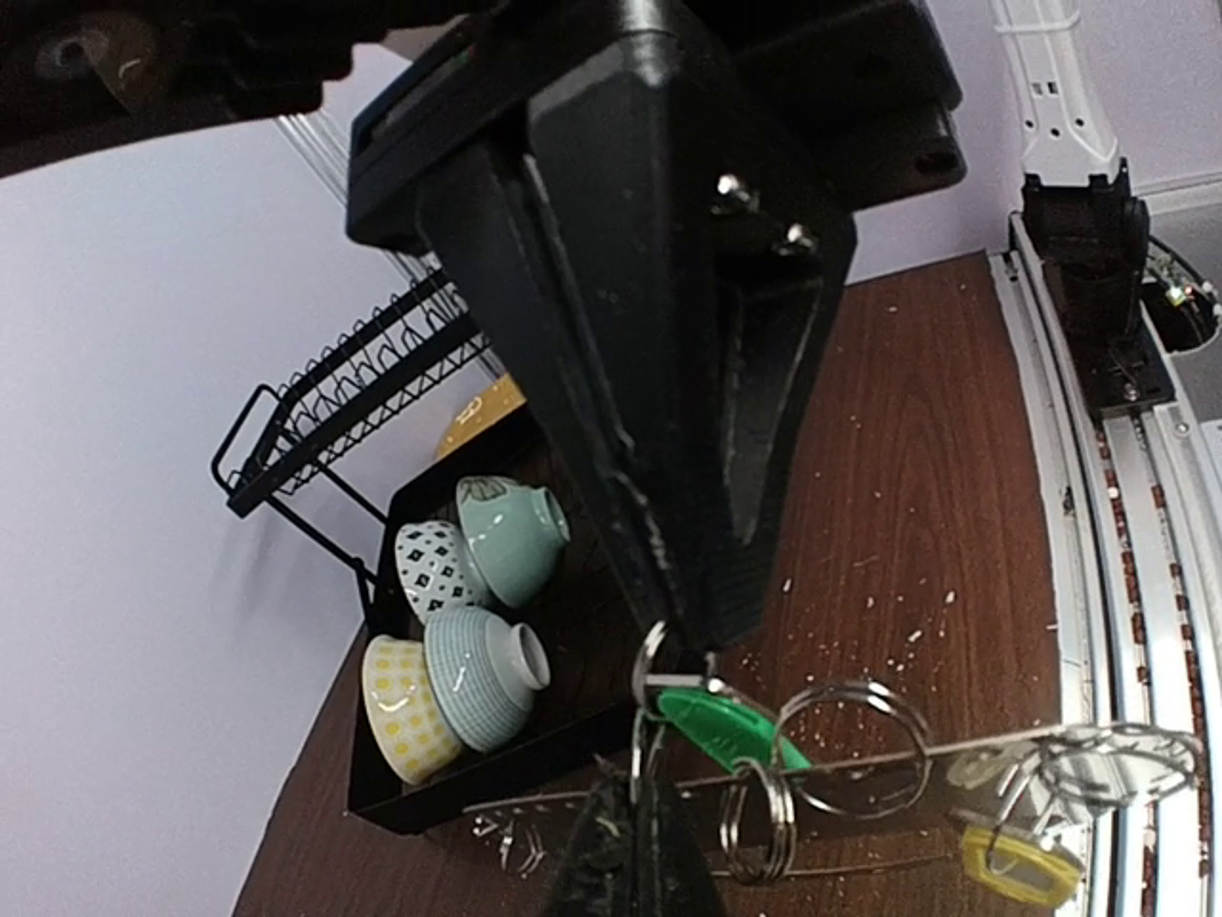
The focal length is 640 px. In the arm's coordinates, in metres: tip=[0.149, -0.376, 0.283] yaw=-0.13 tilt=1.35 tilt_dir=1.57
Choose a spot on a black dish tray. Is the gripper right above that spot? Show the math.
Black dish tray: at (583, 621)
Spot straight below the gripper: below the image
Error right in the image ≈ -0.197 m
Error up in the image ≈ 0.276 m
Image right, in the arm's axes = (cos(yaw), sin(yaw)) = (cos(-0.13), sin(-0.13)) = (0.992, -0.130)
Image up, in the arm's axes = (-sin(yaw), cos(yaw)) = (0.130, 0.992)
Move = error right × image right + error up × image up = -0.197 × (0.992, -0.130) + 0.276 × (0.130, 0.992) = (-0.160, 0.299) m
Goal = tip + move = (0.149, -0.376) + (-0.160, 0.299) = (-0.011, -0.077) m
Length of the move = √((-0.160)² + 0.299²) = 0.339 m
Lined up (within 0.02 m)? 0.339 ≥ 0.02, so no
